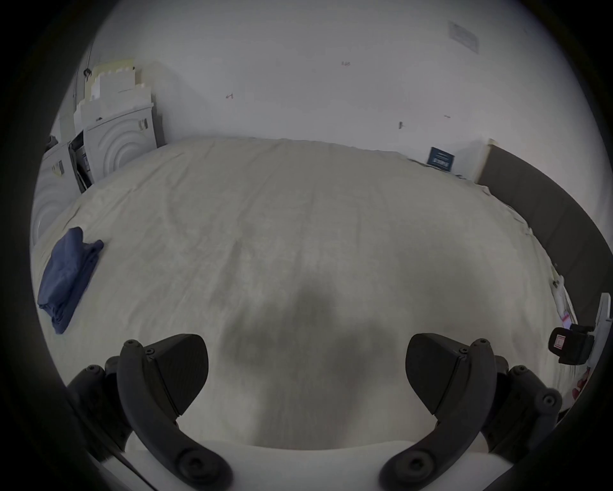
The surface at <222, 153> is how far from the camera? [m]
~0.55 m
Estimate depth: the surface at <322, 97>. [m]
~0.73 m
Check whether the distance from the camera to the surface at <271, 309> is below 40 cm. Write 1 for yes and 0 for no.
1
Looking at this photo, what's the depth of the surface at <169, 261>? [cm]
~19 cm
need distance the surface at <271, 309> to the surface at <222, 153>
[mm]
~615 mm
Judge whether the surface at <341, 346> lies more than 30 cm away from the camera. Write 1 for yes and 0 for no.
0
